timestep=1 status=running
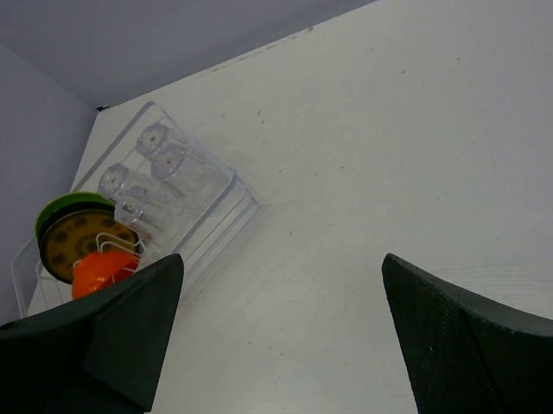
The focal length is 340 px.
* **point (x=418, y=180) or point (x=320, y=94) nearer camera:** Point (x=418, y=180).
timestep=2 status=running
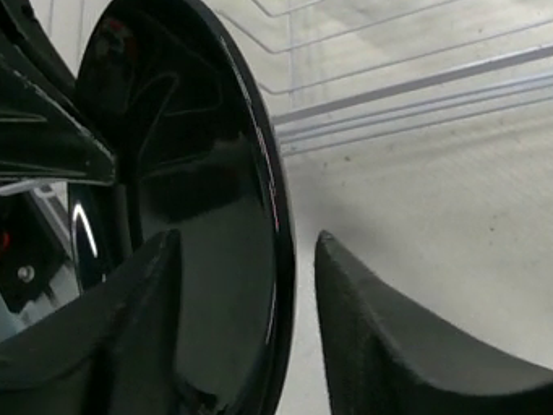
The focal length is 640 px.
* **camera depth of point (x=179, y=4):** 17 cm.
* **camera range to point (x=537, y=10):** 36 cm.
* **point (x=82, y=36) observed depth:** 57 cm.
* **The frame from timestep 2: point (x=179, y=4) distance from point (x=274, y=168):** 6 cm.
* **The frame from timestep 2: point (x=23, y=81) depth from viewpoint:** 23 cm.
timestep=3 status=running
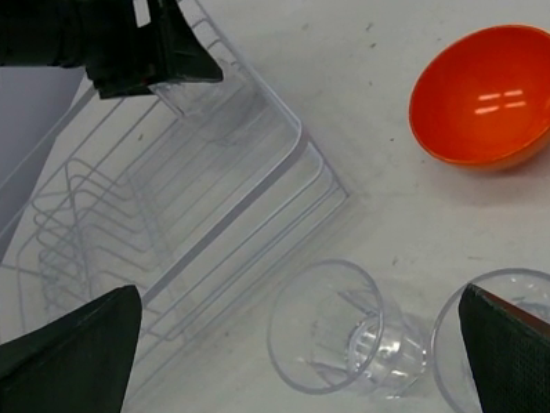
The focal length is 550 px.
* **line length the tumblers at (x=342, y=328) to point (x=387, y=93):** 22 cm.
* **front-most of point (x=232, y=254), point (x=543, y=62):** Point (x=543, y=62).
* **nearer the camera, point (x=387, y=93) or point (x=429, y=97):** Point (x=429, y=97).
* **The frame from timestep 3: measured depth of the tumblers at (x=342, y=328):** 42 cm.
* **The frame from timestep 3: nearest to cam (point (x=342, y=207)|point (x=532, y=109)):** Point (x=532, y=109).
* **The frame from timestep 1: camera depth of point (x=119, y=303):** 9 cm.
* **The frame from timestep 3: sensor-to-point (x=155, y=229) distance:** 62 cm.
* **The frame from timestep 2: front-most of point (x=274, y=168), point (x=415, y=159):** Point (x=274, y=168).
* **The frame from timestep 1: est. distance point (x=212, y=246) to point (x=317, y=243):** 18 cm.
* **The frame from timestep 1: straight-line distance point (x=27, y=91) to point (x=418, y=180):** 94 cm.
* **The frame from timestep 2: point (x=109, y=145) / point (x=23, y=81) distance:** 4 cm.
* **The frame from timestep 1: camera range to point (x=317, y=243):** 47 cm.
